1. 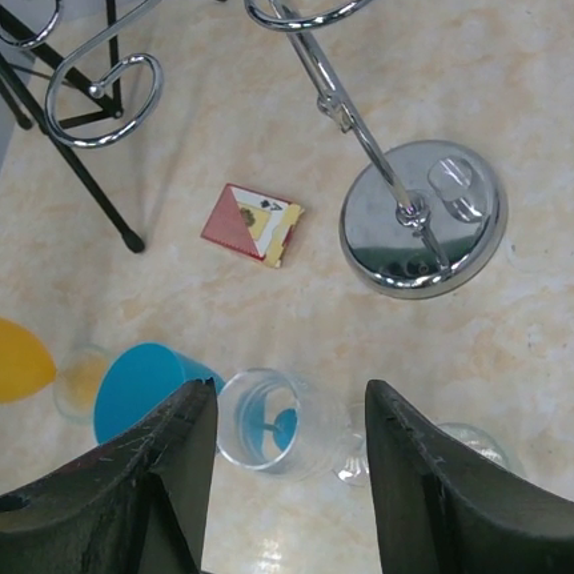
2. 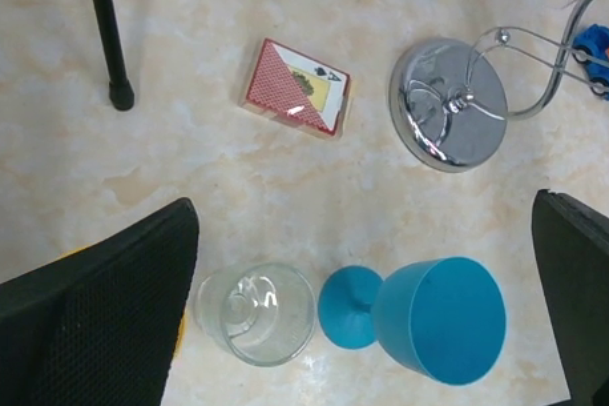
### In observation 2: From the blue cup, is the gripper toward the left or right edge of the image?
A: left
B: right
A

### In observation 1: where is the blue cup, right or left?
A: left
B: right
A

